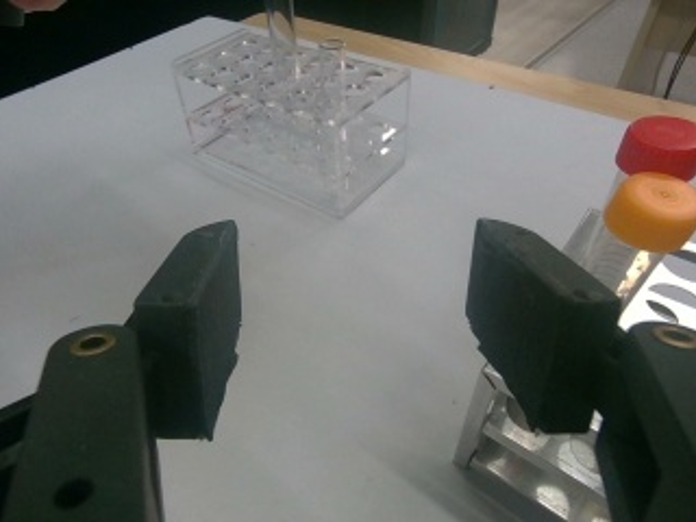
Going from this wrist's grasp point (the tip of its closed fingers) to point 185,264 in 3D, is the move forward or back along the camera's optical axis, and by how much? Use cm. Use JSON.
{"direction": "back", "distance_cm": 2.9}

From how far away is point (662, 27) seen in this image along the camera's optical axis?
1.294m

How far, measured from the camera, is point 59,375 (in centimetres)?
6.1

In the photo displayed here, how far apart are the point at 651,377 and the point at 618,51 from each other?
2610mm

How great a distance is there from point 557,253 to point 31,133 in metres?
0.475

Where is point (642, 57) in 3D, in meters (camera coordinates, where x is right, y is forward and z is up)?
(0.829, 1.372, 0.575)

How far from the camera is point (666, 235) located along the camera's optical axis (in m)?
0.124

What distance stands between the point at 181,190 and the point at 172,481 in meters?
0.216

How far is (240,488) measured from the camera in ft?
0.646

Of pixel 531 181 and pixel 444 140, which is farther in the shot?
pixel 444 140

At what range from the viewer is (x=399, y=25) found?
58.57 inches

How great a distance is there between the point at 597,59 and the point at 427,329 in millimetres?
2341

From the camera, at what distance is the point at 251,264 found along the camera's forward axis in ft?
0.954

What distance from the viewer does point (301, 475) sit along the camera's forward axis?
201 millimetres

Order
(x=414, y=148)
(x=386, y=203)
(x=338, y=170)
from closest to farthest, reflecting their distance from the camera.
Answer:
(x=338, y=170)
(x=386, y=203)
(x=414, y=148)

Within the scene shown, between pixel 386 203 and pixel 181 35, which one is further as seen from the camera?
pixel 181 35

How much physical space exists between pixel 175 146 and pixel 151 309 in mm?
356

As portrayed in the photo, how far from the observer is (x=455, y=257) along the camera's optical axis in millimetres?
292

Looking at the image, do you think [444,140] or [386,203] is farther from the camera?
[444,140]

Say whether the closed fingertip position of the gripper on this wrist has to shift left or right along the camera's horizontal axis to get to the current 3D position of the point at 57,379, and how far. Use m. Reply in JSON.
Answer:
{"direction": "left", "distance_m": 0.041}

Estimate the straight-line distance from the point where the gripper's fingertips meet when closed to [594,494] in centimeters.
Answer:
11.7

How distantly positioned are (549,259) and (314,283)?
0.199 meters

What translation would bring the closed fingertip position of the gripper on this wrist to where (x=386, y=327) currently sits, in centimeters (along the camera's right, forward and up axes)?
(1.8, 14.3, -2.9)

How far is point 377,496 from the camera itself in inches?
7.67

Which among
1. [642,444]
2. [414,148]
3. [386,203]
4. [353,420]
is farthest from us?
[414,148]

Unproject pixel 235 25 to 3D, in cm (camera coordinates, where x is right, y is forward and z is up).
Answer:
(-14.5, 60.3, 30.6)

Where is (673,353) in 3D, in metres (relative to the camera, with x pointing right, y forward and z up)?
(0.046, 0.069, -0.013)
